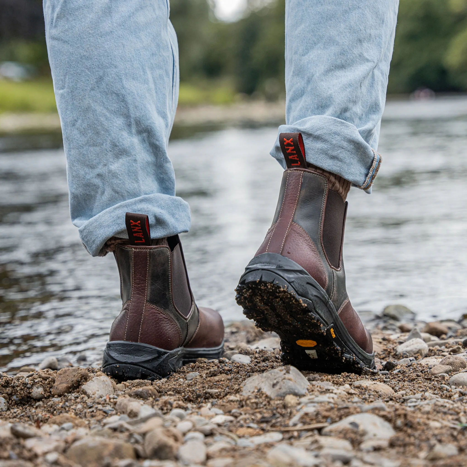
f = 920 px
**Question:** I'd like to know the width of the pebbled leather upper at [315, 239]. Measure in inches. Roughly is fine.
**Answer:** 5 inches

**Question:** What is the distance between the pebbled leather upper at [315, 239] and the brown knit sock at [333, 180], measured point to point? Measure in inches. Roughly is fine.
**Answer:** 3 inches

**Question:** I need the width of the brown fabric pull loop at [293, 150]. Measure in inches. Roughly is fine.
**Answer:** 1 inch

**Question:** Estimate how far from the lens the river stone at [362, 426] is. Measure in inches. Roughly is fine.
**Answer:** 37 inches

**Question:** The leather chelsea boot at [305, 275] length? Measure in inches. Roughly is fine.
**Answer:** 12 inches

